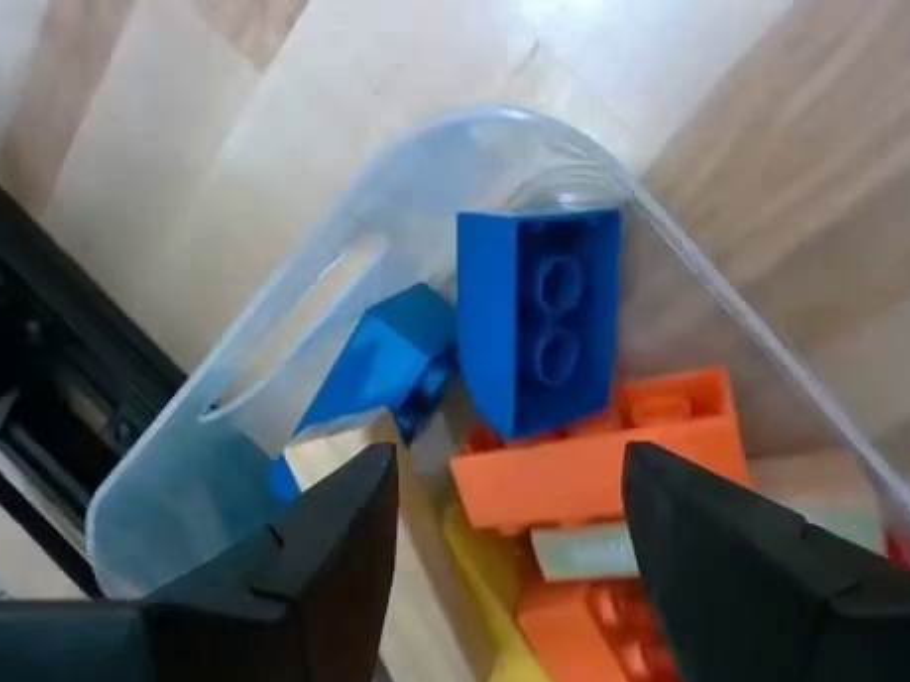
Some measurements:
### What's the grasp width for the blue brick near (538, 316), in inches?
It measures about 1.4 inches.

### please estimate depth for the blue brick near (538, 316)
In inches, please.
Around 5.3 inches.

